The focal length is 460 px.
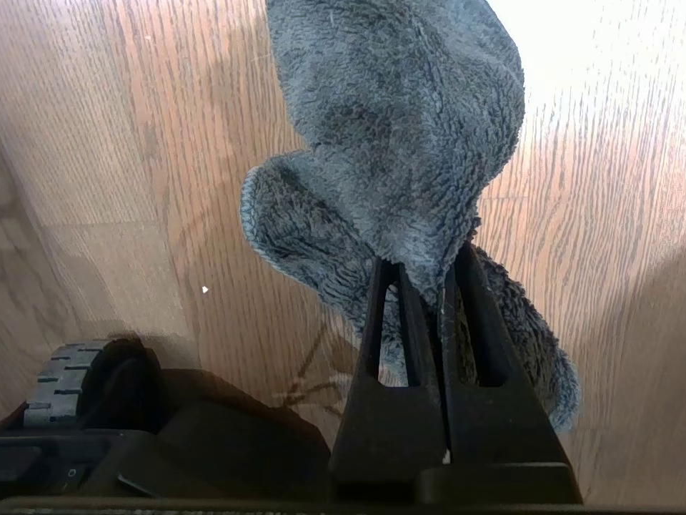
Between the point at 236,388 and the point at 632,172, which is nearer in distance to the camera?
the point at 632,172

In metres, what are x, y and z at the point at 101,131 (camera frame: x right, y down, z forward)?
(-0.235, -0.123, 0.472)

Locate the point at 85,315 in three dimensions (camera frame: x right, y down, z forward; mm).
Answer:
(-302, 69, 568)

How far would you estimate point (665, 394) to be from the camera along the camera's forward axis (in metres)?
0.52

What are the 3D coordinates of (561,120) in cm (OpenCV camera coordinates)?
(20.6, -12.9, 41.3)

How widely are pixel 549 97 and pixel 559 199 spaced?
101mm

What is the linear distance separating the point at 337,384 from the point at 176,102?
0.36 m

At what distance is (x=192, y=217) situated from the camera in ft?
1.64

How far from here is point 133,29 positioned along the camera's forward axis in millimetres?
426

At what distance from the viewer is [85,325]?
1.882 ft

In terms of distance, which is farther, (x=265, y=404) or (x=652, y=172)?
(x=265, y=404)

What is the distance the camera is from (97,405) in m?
0.48

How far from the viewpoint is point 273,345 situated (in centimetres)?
55.7

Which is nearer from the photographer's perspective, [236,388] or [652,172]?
[652,172]

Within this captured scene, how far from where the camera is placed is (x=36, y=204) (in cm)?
51.4

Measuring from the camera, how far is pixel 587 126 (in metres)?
0.41

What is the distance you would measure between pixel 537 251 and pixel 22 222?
555 mm

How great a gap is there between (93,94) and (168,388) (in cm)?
35.4

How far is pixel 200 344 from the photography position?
0.57m

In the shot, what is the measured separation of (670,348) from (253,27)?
56.5 centimetres

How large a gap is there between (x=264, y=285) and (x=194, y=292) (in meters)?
0.08
